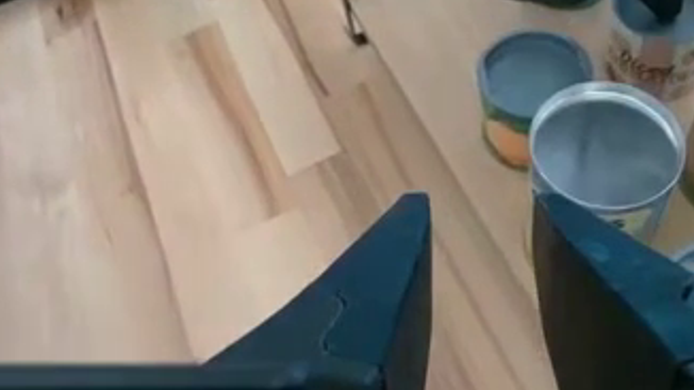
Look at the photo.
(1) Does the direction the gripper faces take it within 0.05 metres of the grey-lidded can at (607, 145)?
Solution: no
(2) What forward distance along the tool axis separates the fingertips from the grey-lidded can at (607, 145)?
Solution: 0.193 metres
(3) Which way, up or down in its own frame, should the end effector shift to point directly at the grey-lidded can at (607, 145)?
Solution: down
